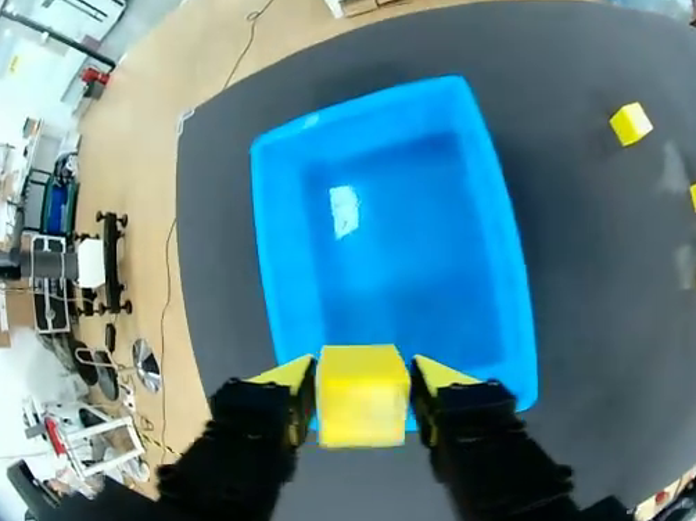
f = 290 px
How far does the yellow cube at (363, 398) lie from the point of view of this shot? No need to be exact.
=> 4 in.
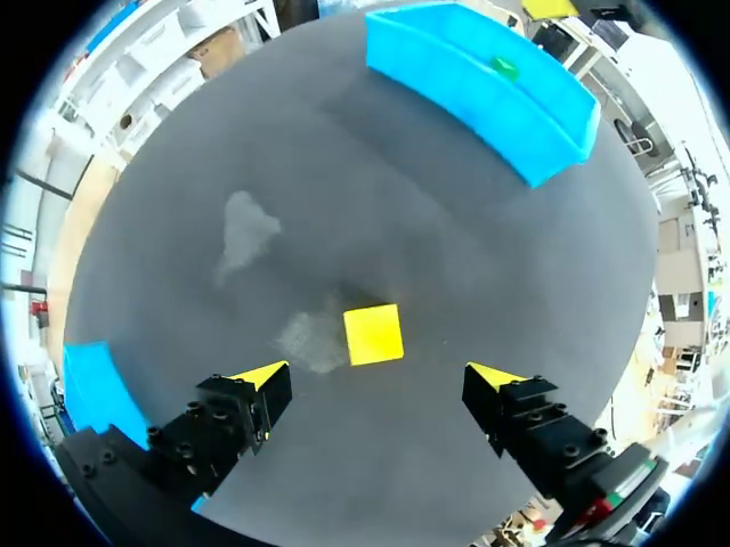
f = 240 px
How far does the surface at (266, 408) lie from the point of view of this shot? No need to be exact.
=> 3 in.
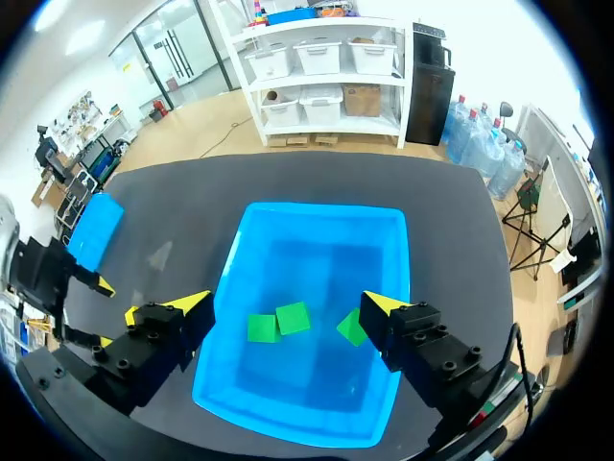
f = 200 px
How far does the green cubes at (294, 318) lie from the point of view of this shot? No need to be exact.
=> 7 in.
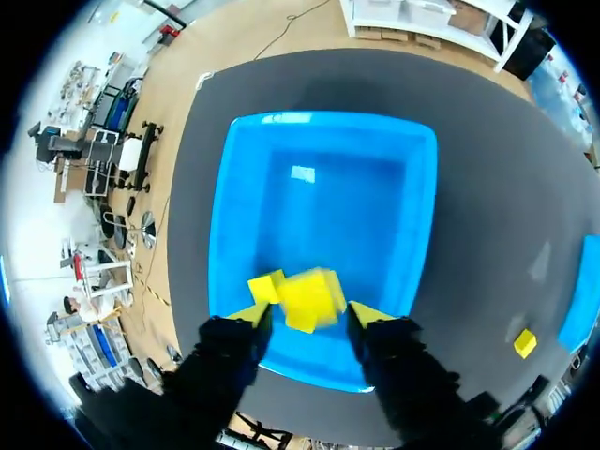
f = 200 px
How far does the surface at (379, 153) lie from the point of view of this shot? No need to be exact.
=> 7 in.
